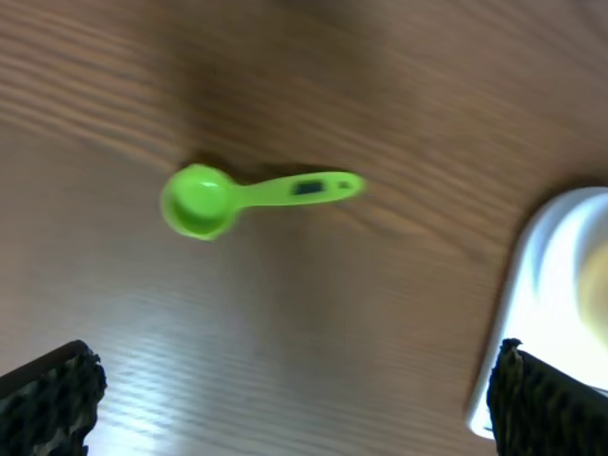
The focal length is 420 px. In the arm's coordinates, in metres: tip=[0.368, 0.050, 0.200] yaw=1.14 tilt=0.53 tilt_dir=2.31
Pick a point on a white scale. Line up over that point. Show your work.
White scale: pixel (593, 216)
Spot straight below the gripper: (233, 281)
Offset right in the picture ≈ 0.265 m
Offset up in the picture ≈ 0.049 m
Picture right, in the arm's axes = (cos(yaw), sin(yaw)) = (cos(1.14), sin(1.14)) = (0.418, 0.909)
Picture up, in the arm's axes = (-sin(yaw), cos(yaw)) = (-0.909, 0.418)
Move = offset right × picture right + offset up × picture up = 0.265 × (0.418, 0.909) + 0.049 × (-0.909, 0.418) = (0.066, 0.261) m
New position = tip + move = (0.368, 0.050) + (0.066, 0.261) = (0.434, 0.311) m
Length of the move = √(0.066² + 0.261²) = 0.269 m
Lined up before the move (within 0.02 m)? 0.269 ≥ 0.02, so no
